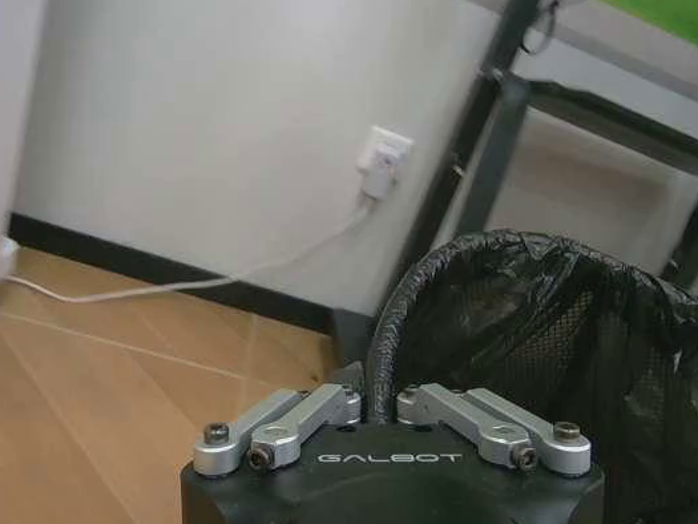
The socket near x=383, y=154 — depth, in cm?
96.8 cm
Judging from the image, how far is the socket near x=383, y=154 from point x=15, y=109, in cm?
57.8 cm
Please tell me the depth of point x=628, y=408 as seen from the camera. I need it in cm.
25.5 cm
